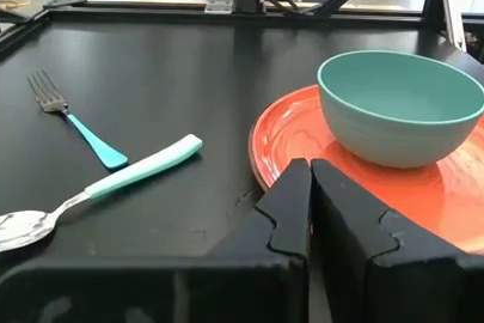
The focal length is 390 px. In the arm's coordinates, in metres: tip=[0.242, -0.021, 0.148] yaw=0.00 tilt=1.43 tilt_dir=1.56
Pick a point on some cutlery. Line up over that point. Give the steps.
Cutlery: at (84, 196)
Going straight down, the gripper lands: below the picture
Error right in the picture ≈ -0.157 m
Error up in the picture ≈ 0.150 m
Picture right, in the arm's axes = (cos(yaw), sin(yaw)) = (cos(0.00), sin(0.00)) = (1.000, 0.000)
Picture up, in the arm's axes = (-sin(yaw), cos(yaw)) = (0.000, 1.000)
Move = error right × picture right + error up × picture up = -0.157 × (1.000, 0.000) + 0.150 × (0.000, 1.000) = (-0.157, 0.150) m
Goal = tip + move = (0.242, -0.021) + (-0.157, 0.150) = (0.085, 0.129) m
Length of the move = √((-0.157)² + 0.150²) = 0.217 m
Lined up before the move (within 0.02 m)? 0.217 ≥ 0.02, so no
